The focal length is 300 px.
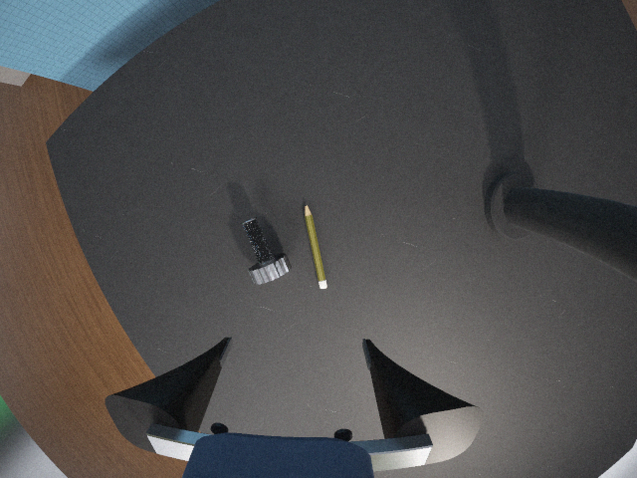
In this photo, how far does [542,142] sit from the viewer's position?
12.43 inches

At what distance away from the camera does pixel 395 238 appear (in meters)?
0.349

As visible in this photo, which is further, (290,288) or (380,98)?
(290,288)

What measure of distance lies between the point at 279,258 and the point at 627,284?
0.666 m

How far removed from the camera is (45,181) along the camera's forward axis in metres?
1.195

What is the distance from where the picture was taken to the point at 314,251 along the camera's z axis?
347 millimetres

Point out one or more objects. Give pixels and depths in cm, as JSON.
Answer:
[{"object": "pencil", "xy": [315, 248], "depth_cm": 34.6}, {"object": "bolt", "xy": [267, 262], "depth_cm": 32.5}]

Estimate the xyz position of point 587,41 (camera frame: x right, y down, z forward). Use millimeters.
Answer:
(463, -340, 270)

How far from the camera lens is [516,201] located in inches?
11.40

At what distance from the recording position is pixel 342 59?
30.8 cm

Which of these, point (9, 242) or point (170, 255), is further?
point (9, 242)

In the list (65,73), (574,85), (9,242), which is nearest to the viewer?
(574,85)

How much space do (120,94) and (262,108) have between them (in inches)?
8.68

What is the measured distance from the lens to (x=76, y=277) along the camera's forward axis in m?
1.301

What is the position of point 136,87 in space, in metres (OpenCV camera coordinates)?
(-0.252, -0.210, 0.318)

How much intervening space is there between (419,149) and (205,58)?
0.294m

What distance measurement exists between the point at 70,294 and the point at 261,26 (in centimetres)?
186.6

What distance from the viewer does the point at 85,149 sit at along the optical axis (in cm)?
33.6
